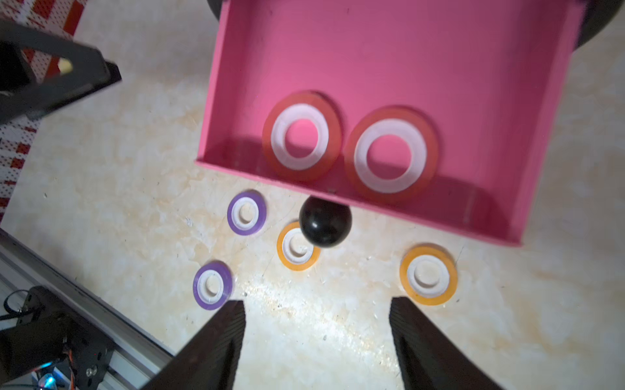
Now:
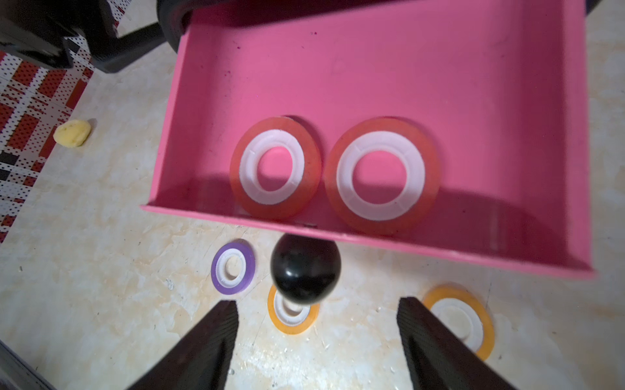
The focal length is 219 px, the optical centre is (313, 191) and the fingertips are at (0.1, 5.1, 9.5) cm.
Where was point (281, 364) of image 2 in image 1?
[285, 292]
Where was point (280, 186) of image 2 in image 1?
[305, 155]
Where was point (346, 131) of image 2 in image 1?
[366, 114]
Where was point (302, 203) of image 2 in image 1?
[323, 171]
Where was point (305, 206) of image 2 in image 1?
[325, 174]
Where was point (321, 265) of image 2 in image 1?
[337, 224]
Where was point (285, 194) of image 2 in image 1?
[310, 163]
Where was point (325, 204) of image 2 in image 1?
[341, 174]
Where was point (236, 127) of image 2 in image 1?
[267, 95]
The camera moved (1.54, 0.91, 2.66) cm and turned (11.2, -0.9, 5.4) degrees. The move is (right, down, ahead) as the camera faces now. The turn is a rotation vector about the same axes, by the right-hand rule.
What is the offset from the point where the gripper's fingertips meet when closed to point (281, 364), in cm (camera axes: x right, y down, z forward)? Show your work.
Match in image 1: (285, 292)
Lens distortion: small
Corrected for the turn = (285, 292) rotated by (-11.2, 0.9, -5.4) degrees = (298, 352)
Parallax in x = 298 - 281 = 17 px
Pixels from centre = 298 - 313 = -15 px
Depth = (focal length * move right - pixels from centre * move ahead) / parallax = (219 * 1.54 - (-15) * 2.66) / 17 = (337.26 - (-39.9)) / 17 = 377.16 / 17 = 22.2 cm
Right of the camera ≈ -3.4 cm
Down from the camera ≈ 16.4 cm
From the fingertips = (right, down, depth) - fingertips = (-3.4, 16.4, 22.2) - (0.1, 5.1, 9.5) = (-3.5, 11.3, 12.7) cm
Would the fingertips close on that exact spot? no
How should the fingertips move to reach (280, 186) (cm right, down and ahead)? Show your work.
Match in image 1: (305, 155)
Lens distortion: small
Corrected for the turn = (305, 155) rotated by (-11.2, 0.9, -5.4) degrees = (307, 199)
Parallax in x = 307 - 280 = 27 px
Pixels from centre = 307 - 313 = -6 px
Depth = (focal length * move right - pixels from centre * move ahead) / parallax = (219 * 1.54 - (-6) * 2.66) / 27 = (337.26 - (-15.96)) / 27 = 353.22 / 27 = 13.1 cm
Right of the camera = (x - centre x) * depth / focal length = (280 - 313) * 13.1 / 219 = -2.0 cm
Down from the camera = (y - centre y) * depth / focal length = (186 - 191) * 13.1 / 219 = -0.3 cm
From the fingertips = (right, down, depth) - fingertips = (-2.0, -0.3, 13.1) - (0.1, 5.1, 9.5) = (-2.1, -5.4, 3.6) cm
Would the fingertips close on that exact spot? no
